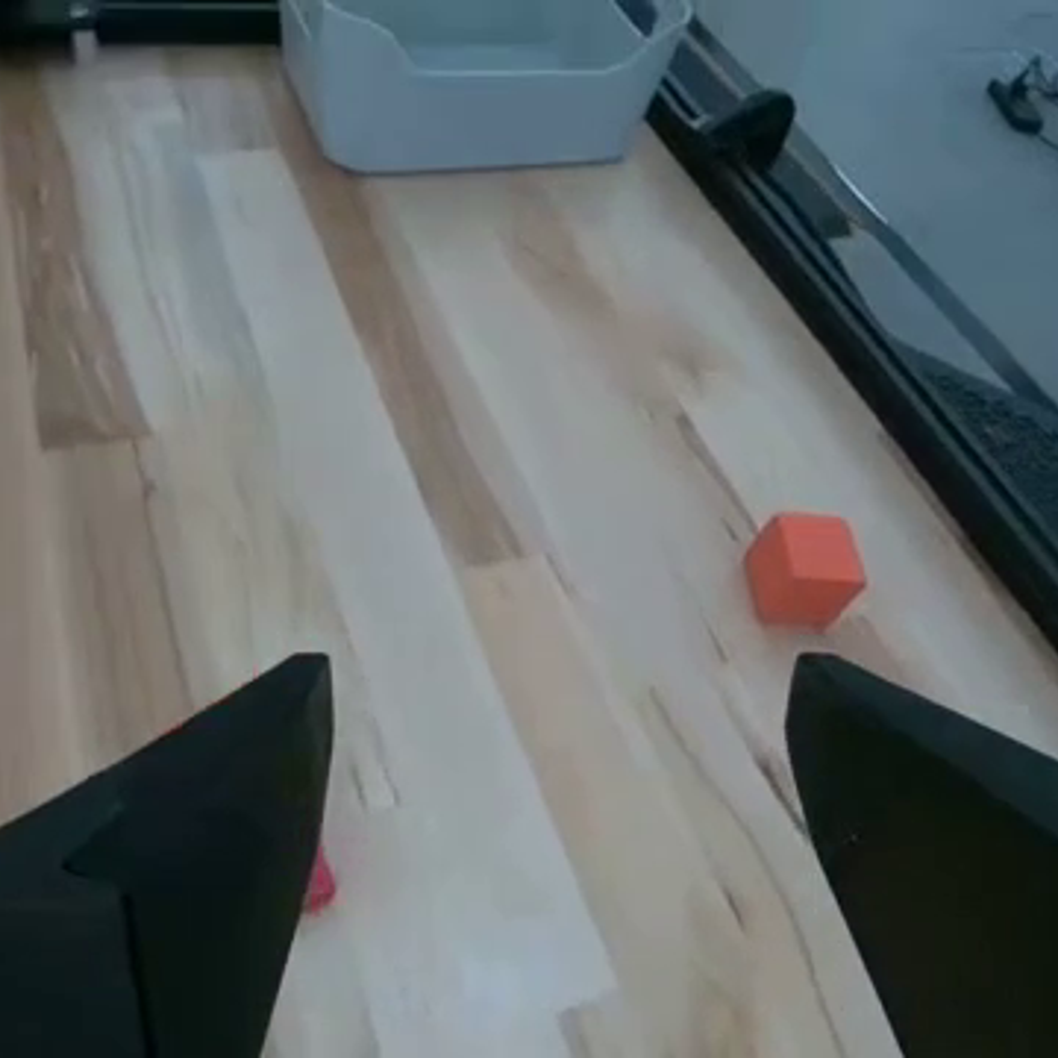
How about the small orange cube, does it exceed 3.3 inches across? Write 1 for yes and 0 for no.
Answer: 0
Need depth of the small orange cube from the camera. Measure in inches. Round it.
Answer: 13 inches
